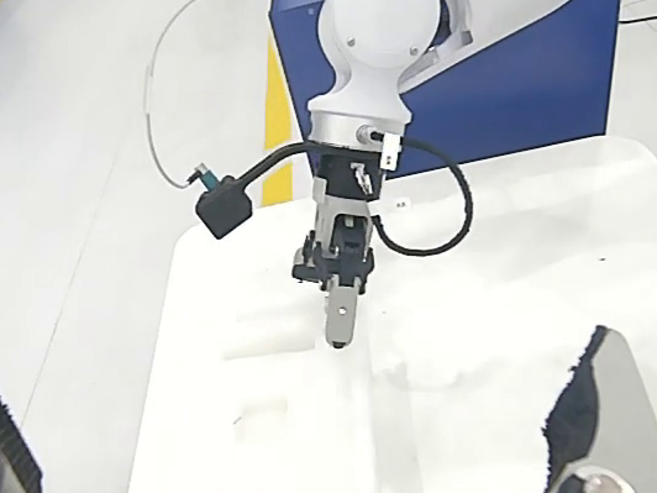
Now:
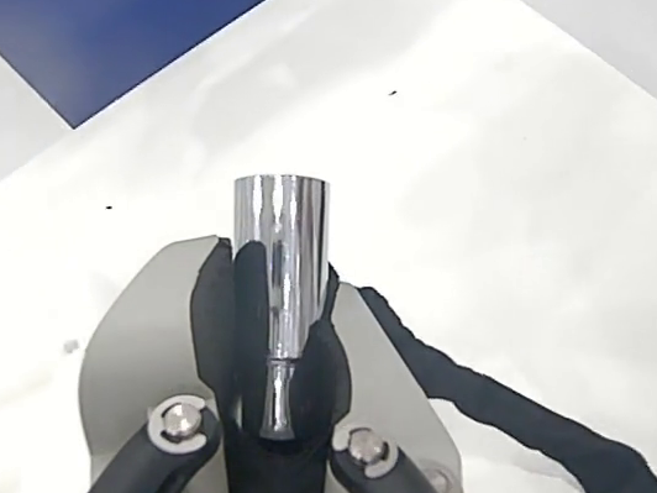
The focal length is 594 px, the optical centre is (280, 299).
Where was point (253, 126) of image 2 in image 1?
[489, 244]
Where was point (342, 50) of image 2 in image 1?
[570, 214]
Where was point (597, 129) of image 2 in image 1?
out of view
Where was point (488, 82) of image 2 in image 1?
out of view
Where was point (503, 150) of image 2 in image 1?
out of view
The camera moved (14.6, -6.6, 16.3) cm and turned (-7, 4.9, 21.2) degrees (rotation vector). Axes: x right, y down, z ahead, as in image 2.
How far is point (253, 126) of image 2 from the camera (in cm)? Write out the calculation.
Match in image 1: (489, 244)
Lens distortion: small
Without the rotation = (489, 244) rotated by (7, -4.9, -21.2) degrees = (392, 110)
Shift in x = 392 - 253 = 139 px
Pixels from centre = 392 - 280 = 112 px
Depth = (focal length · move right - pixels from centre · move ahead) / shift = (594 · 14.6 - 112 · 16.3) / 139 = (8672.4 - 1825.6) / 139 = 6846.8 / 139 = 49.3 cm
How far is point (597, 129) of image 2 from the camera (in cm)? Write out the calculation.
Match in image 1: out of view, so can't triangulate
Estimated depth ≈ 34.8 cm
